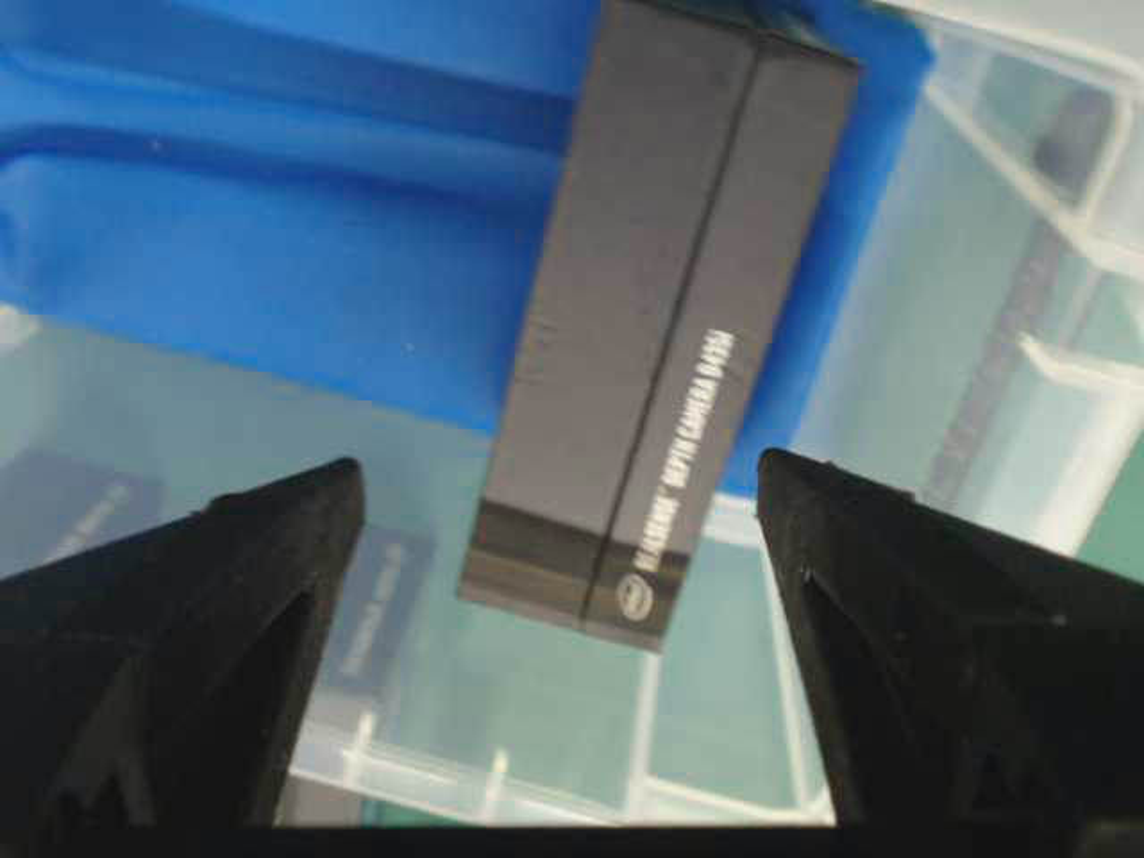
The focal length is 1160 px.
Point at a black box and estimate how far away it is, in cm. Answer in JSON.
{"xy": [708, 120], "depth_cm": 23.0}
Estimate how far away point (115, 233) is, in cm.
34.8
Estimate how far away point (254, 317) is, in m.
0.355
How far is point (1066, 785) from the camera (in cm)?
8.0
